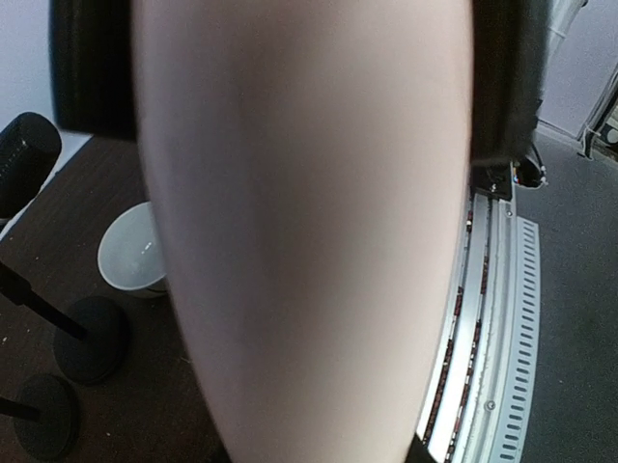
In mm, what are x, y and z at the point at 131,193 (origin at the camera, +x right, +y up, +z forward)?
(-289, 75, 448)

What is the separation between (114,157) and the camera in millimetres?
499

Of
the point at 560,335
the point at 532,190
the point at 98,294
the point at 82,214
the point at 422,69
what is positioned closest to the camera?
the point at 422,69

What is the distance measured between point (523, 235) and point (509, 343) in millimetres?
169

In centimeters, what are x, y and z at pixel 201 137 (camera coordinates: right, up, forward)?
(-1.6, 1.4, 4.1)

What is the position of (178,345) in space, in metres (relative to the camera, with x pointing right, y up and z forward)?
(-0.152, -0.114, 0.321)

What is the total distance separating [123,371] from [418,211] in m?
0.375

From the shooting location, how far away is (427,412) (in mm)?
285

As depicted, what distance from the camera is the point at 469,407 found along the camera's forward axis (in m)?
0.282

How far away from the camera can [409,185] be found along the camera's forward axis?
0.043 m

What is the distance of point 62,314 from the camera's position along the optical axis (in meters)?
0.263

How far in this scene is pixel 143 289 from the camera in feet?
0.958

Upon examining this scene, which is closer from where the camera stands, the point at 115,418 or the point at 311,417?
the point at 311,417

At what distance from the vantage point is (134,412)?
10.86 inches

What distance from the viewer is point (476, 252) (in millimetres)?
389

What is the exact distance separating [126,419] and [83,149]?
52.4 cm

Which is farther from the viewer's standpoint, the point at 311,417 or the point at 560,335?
the point at 560,335

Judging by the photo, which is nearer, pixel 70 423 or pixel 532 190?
pixel 70 423

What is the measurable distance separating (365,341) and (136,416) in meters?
0.345

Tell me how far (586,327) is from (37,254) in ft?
2.649

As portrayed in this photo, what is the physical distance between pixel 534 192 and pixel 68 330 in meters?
0.676

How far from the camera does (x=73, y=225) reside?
41.4cm

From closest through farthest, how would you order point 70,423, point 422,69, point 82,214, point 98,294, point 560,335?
point 422,69 → point 70,423 → point 560,335 → point 98,294 → point 82,214
